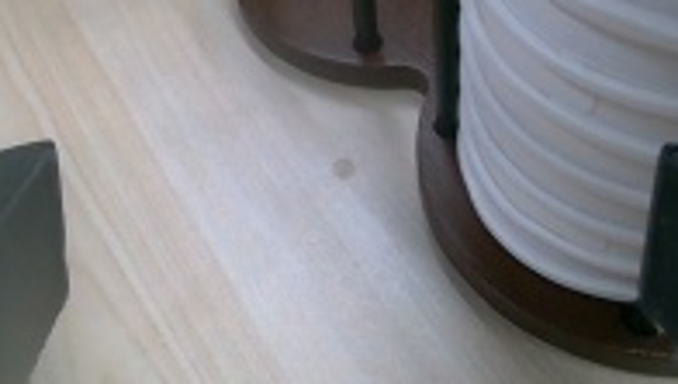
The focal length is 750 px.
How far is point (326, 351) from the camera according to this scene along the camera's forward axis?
18.2 cm

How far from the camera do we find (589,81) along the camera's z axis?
0.114 meters

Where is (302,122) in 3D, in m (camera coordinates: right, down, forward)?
(-0.011, -0.020, 0.219)

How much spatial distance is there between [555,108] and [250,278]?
97 mm

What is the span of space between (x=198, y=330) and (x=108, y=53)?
106 mm

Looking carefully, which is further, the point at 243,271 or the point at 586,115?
the point at 243,271

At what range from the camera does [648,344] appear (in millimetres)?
165

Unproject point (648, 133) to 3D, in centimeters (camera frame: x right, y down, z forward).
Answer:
(4.7, -0.9, 11.9)

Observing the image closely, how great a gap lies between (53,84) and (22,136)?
0.84 inches

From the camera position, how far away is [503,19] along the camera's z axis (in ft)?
0.404

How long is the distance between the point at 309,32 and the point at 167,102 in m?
0.049

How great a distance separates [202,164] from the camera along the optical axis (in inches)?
8.47

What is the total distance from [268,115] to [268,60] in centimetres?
2.2

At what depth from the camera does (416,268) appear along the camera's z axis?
190 mm

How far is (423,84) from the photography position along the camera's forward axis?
8.40 inches

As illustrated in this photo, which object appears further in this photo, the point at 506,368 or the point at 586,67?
the point at 506,368

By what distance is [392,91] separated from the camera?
22.0cm

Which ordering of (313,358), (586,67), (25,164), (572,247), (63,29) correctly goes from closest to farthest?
1. (25,164)
2. (586,67)
3. (572,247)
4. (313,358)
5. (63,29)

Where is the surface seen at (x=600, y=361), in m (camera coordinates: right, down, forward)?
(0.057, 0.037, 0.172)

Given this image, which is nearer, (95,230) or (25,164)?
(25,164)

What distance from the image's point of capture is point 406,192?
202 millimetres

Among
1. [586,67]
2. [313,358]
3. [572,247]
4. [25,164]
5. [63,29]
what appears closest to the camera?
[25,164]
